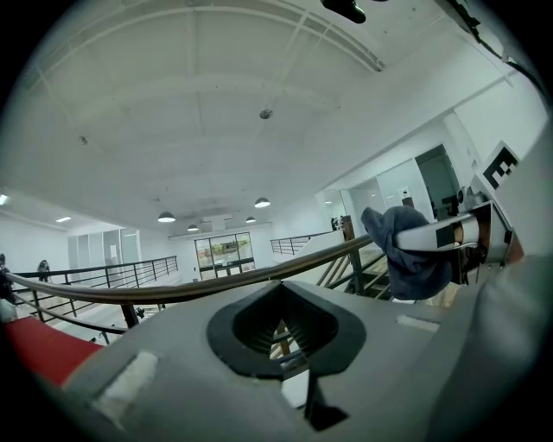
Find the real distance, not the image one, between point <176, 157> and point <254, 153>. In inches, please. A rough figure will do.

85

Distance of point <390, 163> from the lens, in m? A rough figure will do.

2.90

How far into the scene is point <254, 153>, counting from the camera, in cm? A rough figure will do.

355

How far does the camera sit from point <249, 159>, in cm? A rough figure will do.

378

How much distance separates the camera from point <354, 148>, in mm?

2138

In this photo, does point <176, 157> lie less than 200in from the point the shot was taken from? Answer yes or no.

Yes.

